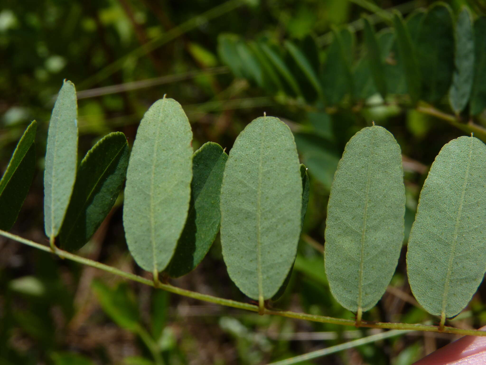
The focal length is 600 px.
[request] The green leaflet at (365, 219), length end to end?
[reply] 0.023 m
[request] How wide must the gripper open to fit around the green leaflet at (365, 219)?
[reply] 0.009 m
